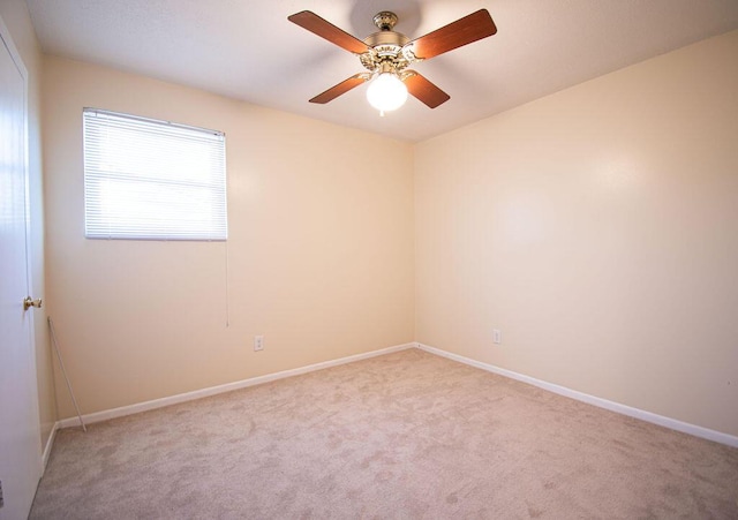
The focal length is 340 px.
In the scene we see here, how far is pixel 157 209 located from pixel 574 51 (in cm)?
312

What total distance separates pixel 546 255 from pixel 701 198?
1.04 meters

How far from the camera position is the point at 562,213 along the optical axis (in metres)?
2.84

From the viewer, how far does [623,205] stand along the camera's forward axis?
2.49 m

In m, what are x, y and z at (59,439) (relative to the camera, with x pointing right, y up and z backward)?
(-1.93, -1.12, -2.15)

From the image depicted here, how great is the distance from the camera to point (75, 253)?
2.35 m

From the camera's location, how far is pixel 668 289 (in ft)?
7.55

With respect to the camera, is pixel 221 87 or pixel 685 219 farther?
pixel 221 87

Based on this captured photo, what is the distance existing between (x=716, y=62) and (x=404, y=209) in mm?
2718

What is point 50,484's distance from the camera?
1.73 m

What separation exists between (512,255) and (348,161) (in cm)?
190

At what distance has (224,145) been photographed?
9.53 feet

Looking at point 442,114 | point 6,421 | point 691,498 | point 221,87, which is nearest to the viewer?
point 6,421

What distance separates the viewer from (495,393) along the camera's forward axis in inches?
112

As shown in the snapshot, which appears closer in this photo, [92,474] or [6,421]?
[6,421]

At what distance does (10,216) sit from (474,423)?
2730 mm

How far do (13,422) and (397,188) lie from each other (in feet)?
11.6

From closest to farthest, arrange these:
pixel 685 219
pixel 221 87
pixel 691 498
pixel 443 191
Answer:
pixel 691 498, pixel 685 219, pixel 221 87, pixel 443 191

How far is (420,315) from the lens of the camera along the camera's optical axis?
4.19 metres

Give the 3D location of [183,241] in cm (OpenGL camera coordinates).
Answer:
(-147, 15, -274)

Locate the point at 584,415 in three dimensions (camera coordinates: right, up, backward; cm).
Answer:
(153, -111, -246)

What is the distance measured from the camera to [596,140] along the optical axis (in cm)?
261

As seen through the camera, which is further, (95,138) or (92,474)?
(95,138)
